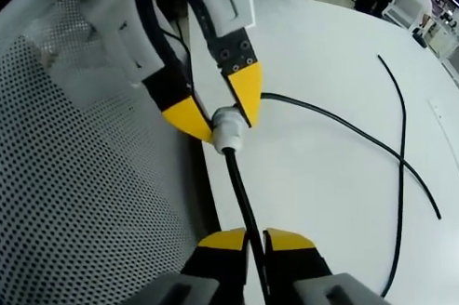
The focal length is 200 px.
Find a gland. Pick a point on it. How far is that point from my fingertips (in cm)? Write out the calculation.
Where the fingertips would meet: at (266, 234), depth ≈ 12.5 cm
Gland: at (224, 128), depth ≈ 12.2 cm
Forward = object depth - fingertip depth = 12.2 - 12.5 = -0.3 cm
Right of the fingertips ≈ -2.6 cm
Down from the fingertips ≈ -7.1 cm
Straight-line distance = √(forward² + right² + down²) = √((-0.3)² + (-2.6)² + (-7.1)²) = 7.6 cm
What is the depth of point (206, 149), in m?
0.223
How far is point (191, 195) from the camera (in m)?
0.204
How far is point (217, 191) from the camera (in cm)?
20.4
